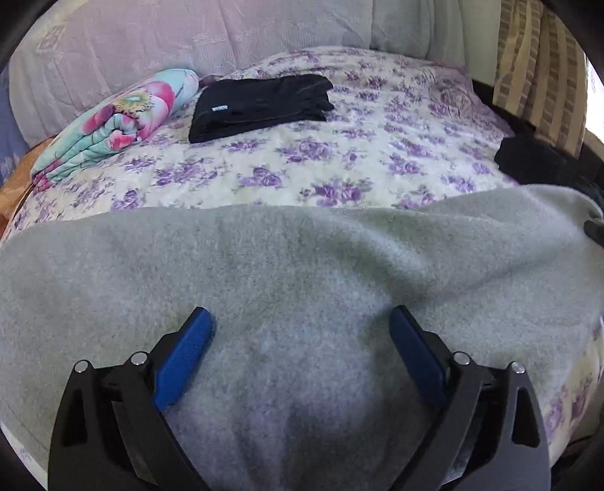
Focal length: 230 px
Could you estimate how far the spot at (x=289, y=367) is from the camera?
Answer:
0.092 m
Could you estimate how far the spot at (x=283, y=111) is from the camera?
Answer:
0.342 m
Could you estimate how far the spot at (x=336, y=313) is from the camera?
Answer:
0.105 m
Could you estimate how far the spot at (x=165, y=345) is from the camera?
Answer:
0.074 m
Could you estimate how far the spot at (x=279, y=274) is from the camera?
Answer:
0.116 m
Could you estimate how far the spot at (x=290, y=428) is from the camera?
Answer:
0.076 m
